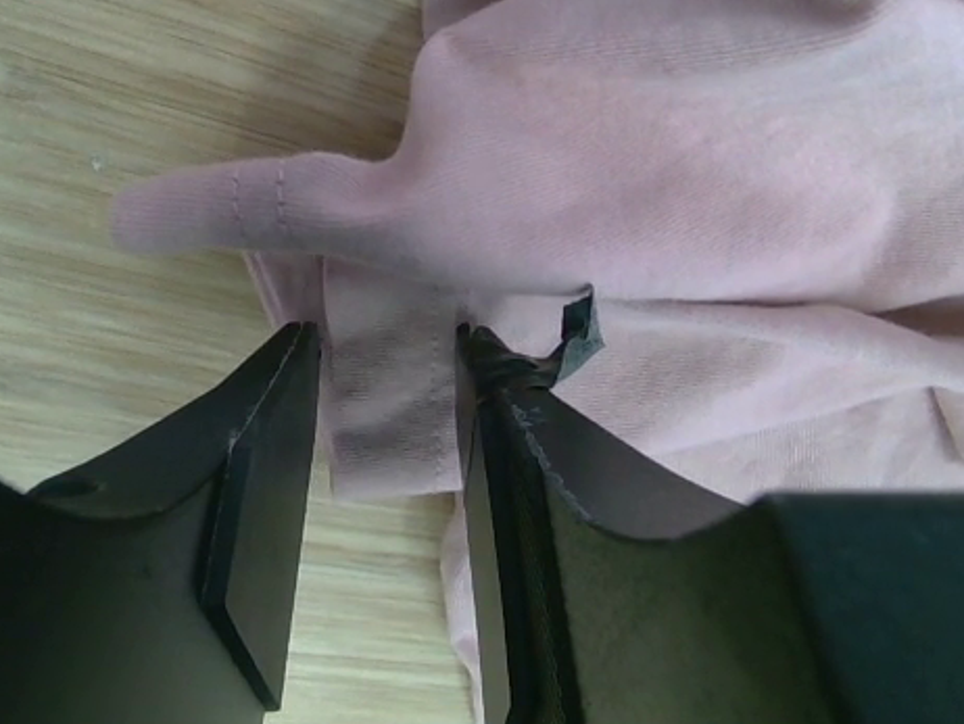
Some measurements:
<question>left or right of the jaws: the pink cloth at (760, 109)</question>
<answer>Should be right.</answer>
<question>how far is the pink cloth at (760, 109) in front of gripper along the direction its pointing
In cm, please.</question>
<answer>0.7 cm forward.</answer>
